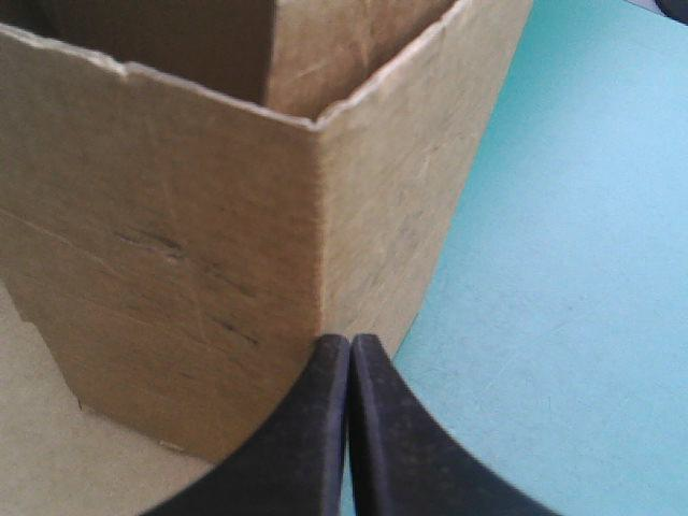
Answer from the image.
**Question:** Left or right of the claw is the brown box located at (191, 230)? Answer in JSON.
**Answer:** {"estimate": "left"}

